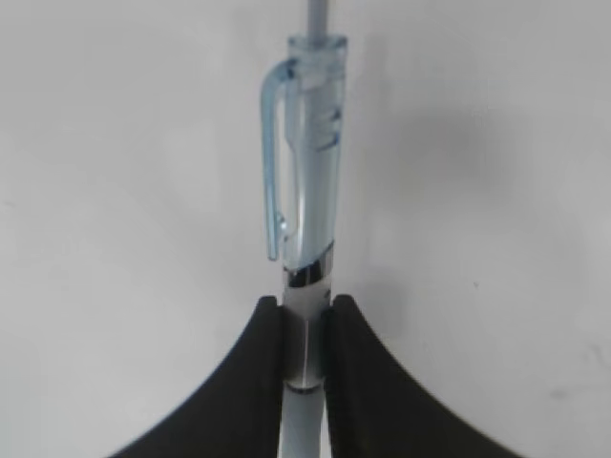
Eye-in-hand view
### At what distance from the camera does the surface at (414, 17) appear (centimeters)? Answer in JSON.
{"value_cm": 13.3}

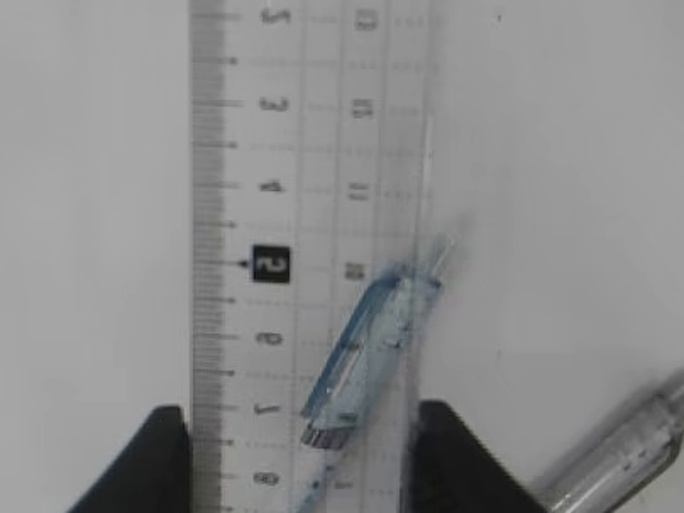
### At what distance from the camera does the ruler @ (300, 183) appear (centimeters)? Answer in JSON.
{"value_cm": 10.6}

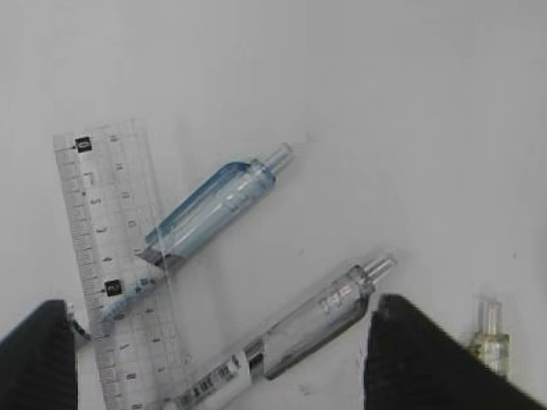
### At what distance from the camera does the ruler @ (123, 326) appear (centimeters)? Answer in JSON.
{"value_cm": 22.3}

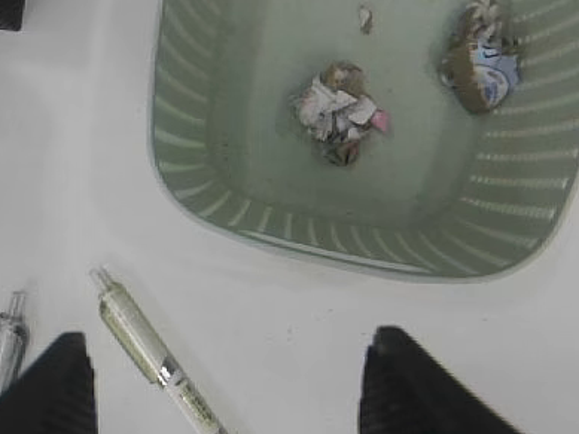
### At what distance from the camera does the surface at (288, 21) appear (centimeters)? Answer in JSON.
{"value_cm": 34.2}

